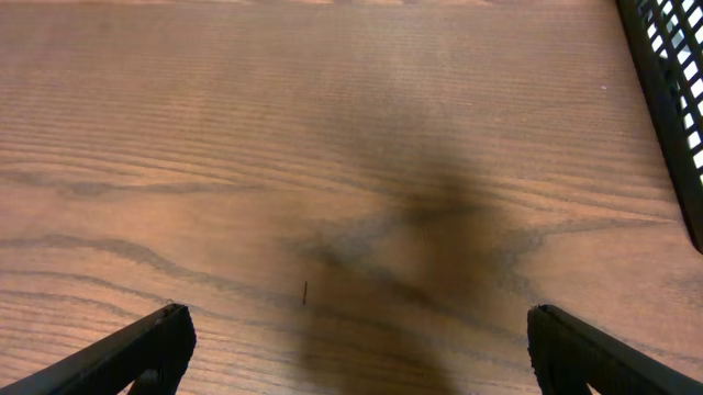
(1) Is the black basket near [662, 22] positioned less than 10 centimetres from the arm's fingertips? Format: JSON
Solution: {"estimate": false}
